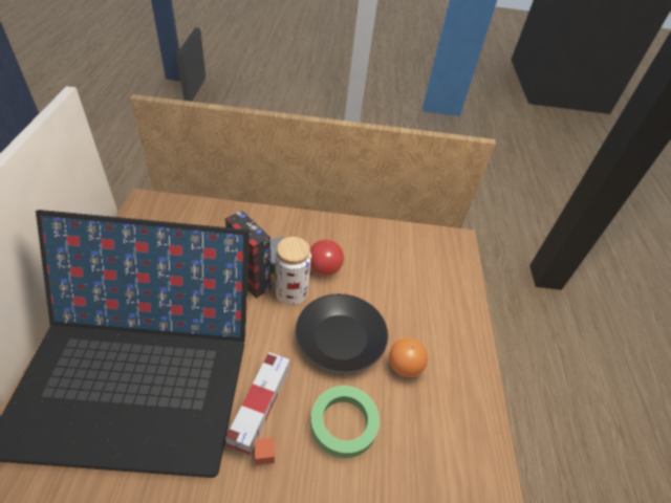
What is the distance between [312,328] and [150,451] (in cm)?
34.6

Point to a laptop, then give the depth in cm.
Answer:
[132, 347], 84.3 cm

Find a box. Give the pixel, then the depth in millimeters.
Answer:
(258, 403), 766 millimeters

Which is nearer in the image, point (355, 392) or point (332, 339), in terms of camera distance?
point (355, 392)

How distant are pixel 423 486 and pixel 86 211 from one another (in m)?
0.913

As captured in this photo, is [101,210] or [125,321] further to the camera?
[101,210]

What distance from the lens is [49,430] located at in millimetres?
734

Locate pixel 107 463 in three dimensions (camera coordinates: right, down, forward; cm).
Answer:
(-34.6, 32.2, 70.9)

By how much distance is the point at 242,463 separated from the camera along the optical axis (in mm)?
738

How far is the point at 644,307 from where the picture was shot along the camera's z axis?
208.2 centimetres

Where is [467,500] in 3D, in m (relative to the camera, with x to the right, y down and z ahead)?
(0.206, 0.390, 0.731)

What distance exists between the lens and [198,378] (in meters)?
0.815

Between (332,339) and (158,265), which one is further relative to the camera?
(332,339)

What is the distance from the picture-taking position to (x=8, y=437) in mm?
721

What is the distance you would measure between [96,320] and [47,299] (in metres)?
0.092

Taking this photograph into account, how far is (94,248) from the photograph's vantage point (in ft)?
2.647

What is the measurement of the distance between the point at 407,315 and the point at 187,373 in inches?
17.34

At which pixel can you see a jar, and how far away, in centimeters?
(293, 270), 86.9 centimeters

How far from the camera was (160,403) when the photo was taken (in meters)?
0.778

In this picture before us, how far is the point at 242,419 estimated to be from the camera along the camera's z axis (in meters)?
0.746
